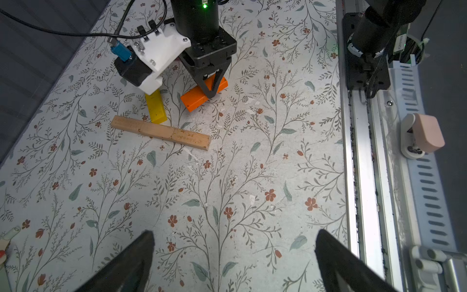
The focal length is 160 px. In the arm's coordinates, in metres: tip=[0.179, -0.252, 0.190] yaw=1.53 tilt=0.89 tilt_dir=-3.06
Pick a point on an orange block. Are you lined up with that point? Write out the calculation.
Orange block: at (193, 98)
Spot straight below the gripper: (251, 227)
Error right in the picture ≈ -0.092 m
Error up in the picture ≈ 0.201 m
Picture right, in the arm's axes = (cos(yaw), sin(yaw)) = (cos(1.53), sin(1.53)) = (0.041, 0.999)
Picture up, in the arm's axes = (-sin(yaw), cos(yaw)) = (-0.999, 0.041)
Move = error right * picture right + error up * picture up = -0.092 * (0.041, 0.999) + 0.201 * (-0.999, 0.041) = (-0.205, -0.084) m
New position = tip + move = (0.179, -0.252) + (-0.205, -0.084) = (-0.026, -0.336) m
Distance to move = sqrt((-0.205)^2 + (-0.084)^2) = 0.222 m
Lined up (within 0.02 m)? 0.222 >= 0.02, so no
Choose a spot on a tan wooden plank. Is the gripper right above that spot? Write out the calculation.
Tan wooden plank: at (193, 139)
Spot straight below the gripper: (251, 227)
Error right in the picture ≈ -0.100 m
Error up in the picture ≈ 0.141 m
Picture right, in the arm's axes = (cos(yaw), sin(yaw)) = (cos(1.53), sin(1.53)) = (0.041, 0.999)
Picture up, in the arm's axes = (-sin(yaw), cos(yaw)) = (-0.999, 0.041)
Move = error right * picture right + error up * picture up = -0.100 * (0.041, 0.999) + 0.141 * (-0.999, 0.041) = (-0.145, -0.094) m
New position = tip + move = (0.179, -0.252) + (-0.145, -0.094) = (0.034, -0.346) m
Distance to move = sqrt((-0.145)^2 + (-0.094)^2) = 0.173 m
Lined up (within 0.02 m)? 0.173 >= 0.02, so no
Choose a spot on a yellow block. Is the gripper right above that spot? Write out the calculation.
Yellow block: at (156, 110)
Spot straight below the gripper: (251, 227)
Error right in the picture ≈ -0.186 m
Error up in the picture ≈ 0.209 m
Picture right, in the arm's axes = (cos(yaw), sin(yaw)) = (cos(1.53), sin(1.53)) = (0.041, 0.999)
Picture up, in the arm's axes = (-sin(yaw), cos(yaw)) = (-0.999, 0.041)
Move = error right * picture right + error up * picture up = -0.186 * (0.041, 0.999) + 0.209 * (-0.999, 0.041) = (-0.216, -0.177) m
New position = tip + move = (0.179, -0.252) + (-0.216, -0.177) = (-0.037, -0.429) m
Distance to move = sqrt((-0.216)^2 + (-0.177)^2) = 0.279 m
Lined up (within 0.02 m)? 0.279 >= 0.02, so no
